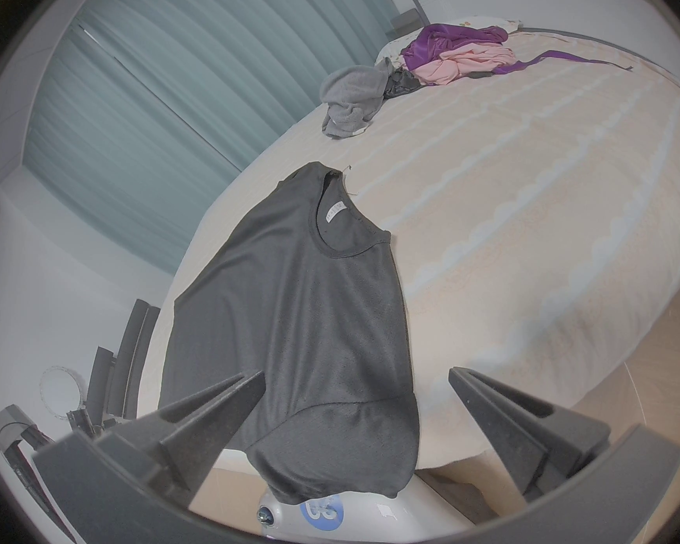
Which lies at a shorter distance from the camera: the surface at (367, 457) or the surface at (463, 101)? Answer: Of the surface at (367, 457) and the surface at (463, 101), the lower depth value goes to the surface at (367, 457).
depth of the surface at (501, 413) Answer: From the viewpoint of this photo, the surface at (501, 413) is 1.8 inches away.
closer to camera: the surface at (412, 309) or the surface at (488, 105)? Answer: Checking the surface at (412, 309) against the surface at (488, 105), the one with less depth is the surface at (412, 309).
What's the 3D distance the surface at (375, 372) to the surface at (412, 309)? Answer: The surface at (375, 372) and the surface at (412, 309) sit about 2.1 inches from each other.
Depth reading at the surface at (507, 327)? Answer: The distance between the lens and the surface at (507, 327) is 3.9 inches.
